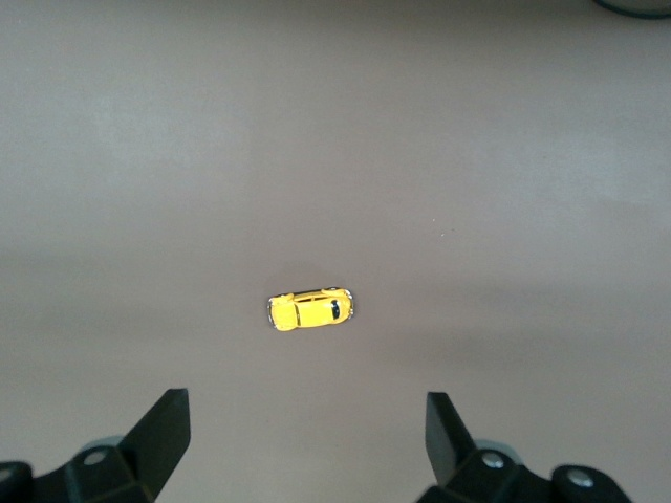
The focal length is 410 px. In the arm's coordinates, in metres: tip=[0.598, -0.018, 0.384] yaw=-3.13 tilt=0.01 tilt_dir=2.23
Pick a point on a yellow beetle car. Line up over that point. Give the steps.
Yellow beetle car: at (329, 306)
Going straight down, the gripper lands at: (326, 263)
Gap right in the image: about 0.003 m
Gap up in the image: about -0.051 m
Image right, in the arm's axes = (cos(yaw), sin(yaw)) = (cos(-3.13), sin(-3.13)) = (-1.000, -0.012)
Image up, in the arm's axes = (-sin(yaw), cos(yaw)) = (0.012, -1.000)
Move = gap right * image right + gap up * image up = 0.003 * (-1.000, -0.012) + (-0.051) * (0.012, -1.000) = (-0.004, 0.051) m
Target = tip + move = (0.598, -0.018) + (-0.004, 0.051) = (0.594, 0.033) m
Distance to move = sqrt((-0.004)^2 + 0.051^2) = 0.051 m
Lined up already (within 0.02 m)? 0.051 >= 0.02, so no
